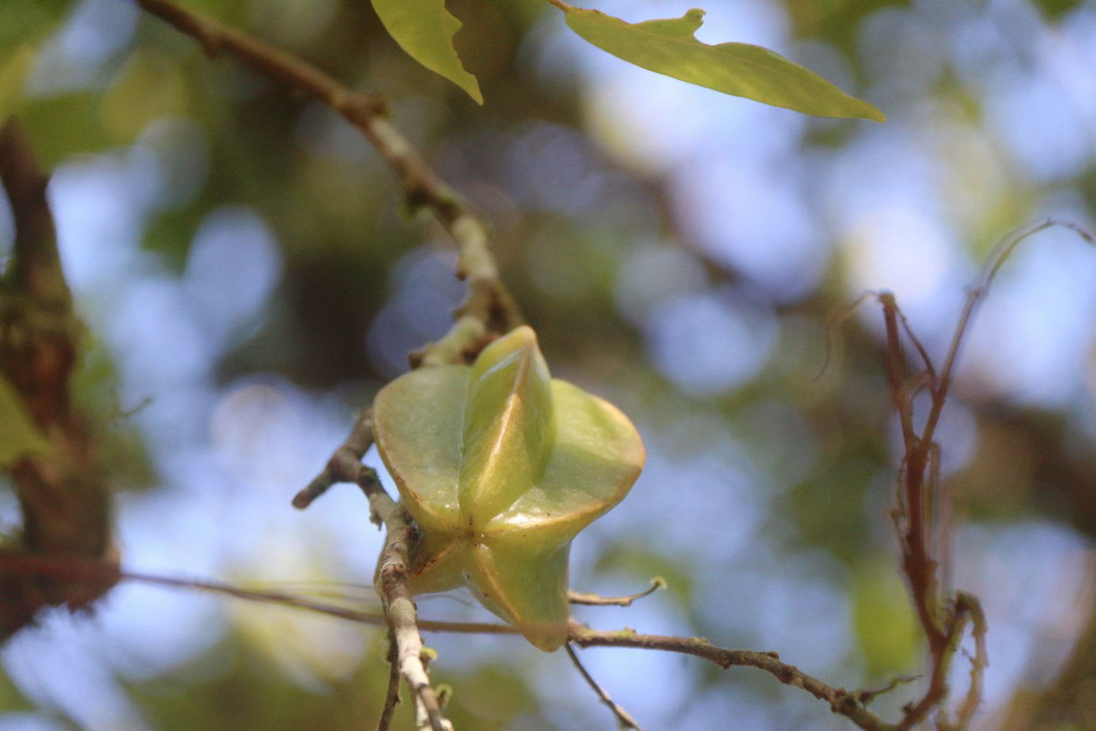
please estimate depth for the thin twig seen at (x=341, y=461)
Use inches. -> The depth is 10.2 inches.
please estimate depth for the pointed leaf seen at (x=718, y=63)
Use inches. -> The depth is 10.1 inches.
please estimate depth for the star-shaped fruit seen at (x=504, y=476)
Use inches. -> The depth is 9.7 inches.
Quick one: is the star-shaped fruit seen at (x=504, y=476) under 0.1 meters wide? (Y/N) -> Y.
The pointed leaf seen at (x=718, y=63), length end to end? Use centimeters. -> Maybe 7.0 centimeters.
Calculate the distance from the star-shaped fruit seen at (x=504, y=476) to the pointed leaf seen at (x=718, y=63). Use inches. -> Somewhere around 3.9 inches.
